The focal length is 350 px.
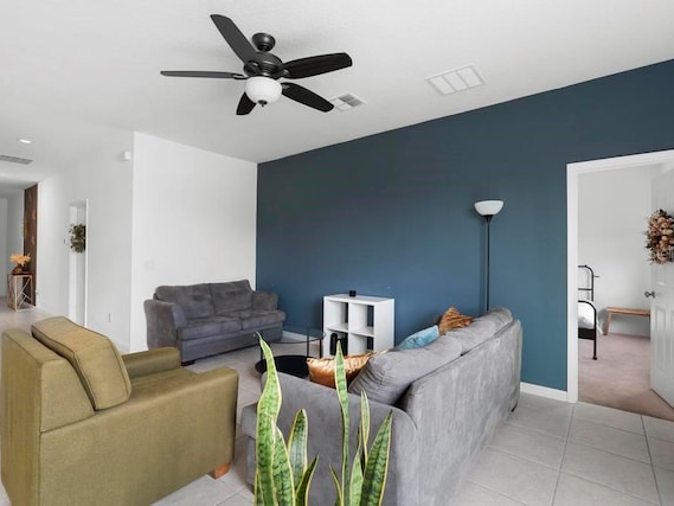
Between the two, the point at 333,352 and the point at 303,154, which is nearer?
the point at 333,352

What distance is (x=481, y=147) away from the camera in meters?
3.45

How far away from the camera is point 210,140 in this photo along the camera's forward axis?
14.8ft

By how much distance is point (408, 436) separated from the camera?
4.28ft

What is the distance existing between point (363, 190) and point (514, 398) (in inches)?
108

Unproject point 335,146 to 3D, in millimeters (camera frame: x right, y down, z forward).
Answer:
(-17, -1423, 4664)

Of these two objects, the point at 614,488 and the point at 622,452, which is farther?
the point at 622,452

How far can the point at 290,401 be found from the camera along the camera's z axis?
1.61 meters

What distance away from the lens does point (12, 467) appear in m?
1.54

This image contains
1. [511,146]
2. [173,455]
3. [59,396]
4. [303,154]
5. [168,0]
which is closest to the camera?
[59,396]

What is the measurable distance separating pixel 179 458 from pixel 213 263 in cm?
366

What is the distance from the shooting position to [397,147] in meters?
4.06

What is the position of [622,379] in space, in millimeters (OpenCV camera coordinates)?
(2804, 1244, 3422)

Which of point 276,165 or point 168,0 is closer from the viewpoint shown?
point 168,0

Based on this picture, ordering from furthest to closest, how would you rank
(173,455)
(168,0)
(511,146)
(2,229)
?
(2,229), (511,146), (168,0), (173,455)

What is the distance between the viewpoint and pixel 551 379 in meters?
3.05

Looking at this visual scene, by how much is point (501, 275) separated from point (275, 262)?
10.6ft

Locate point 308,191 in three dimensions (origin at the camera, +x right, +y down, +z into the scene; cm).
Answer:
(-40, -87, 495)

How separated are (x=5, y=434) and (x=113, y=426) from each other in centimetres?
68

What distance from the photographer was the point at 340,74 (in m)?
2.80

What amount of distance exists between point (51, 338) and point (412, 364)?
1593 millimetres

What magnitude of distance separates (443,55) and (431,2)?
1.86 feet

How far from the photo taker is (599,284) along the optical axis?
551 centimetres
